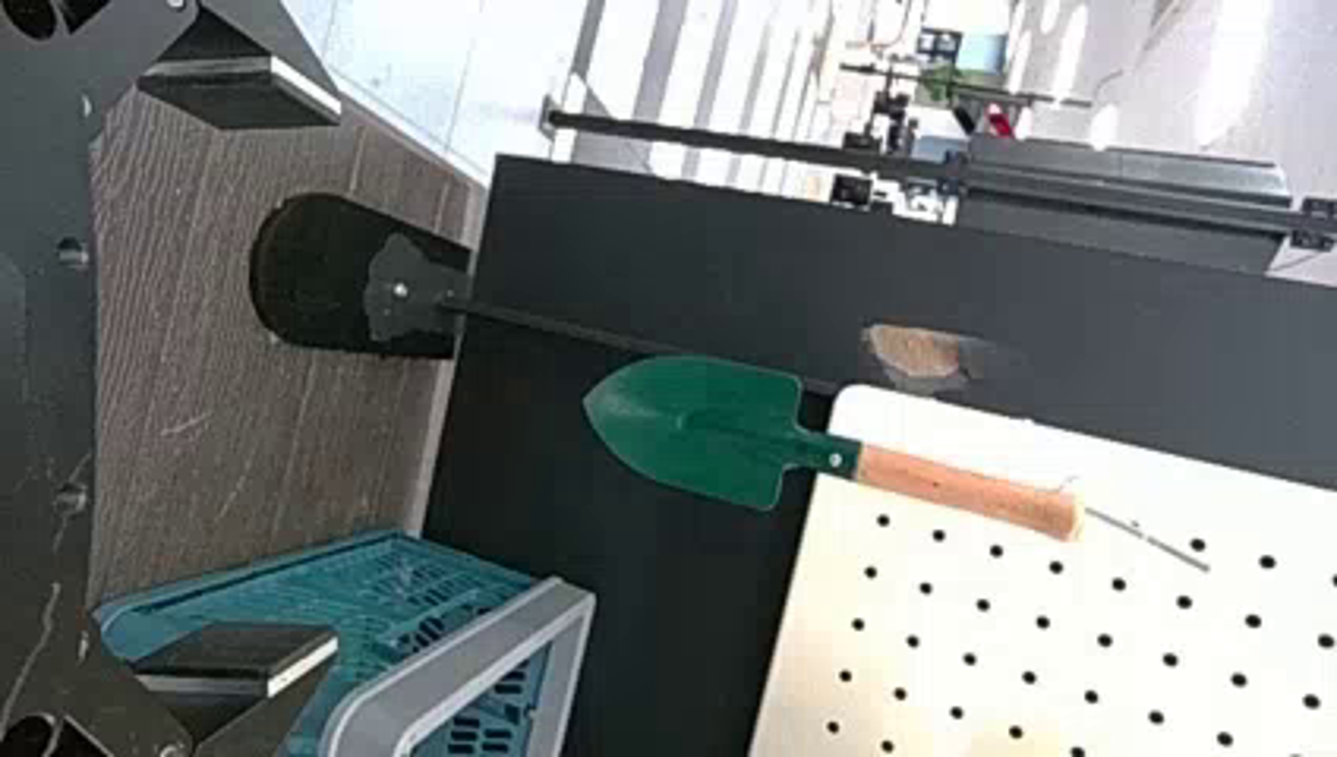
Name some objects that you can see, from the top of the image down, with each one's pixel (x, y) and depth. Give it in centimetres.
1. teal plastic basket: [389, 597], 36.8 cm
2. white perforated board: [909, 626], 36.4 cm

